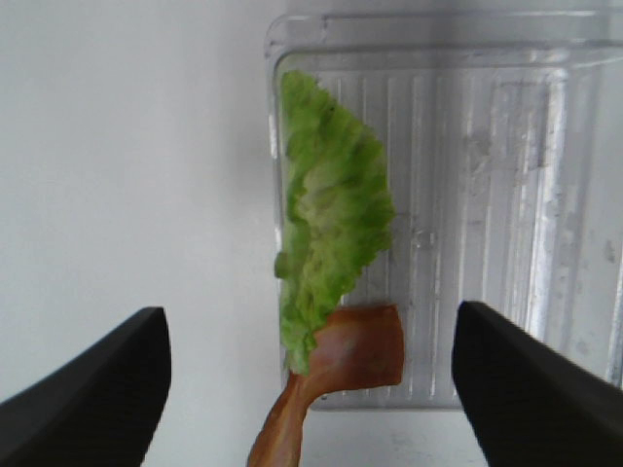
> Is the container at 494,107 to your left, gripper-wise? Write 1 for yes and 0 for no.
0
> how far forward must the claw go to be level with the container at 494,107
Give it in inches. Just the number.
4.5
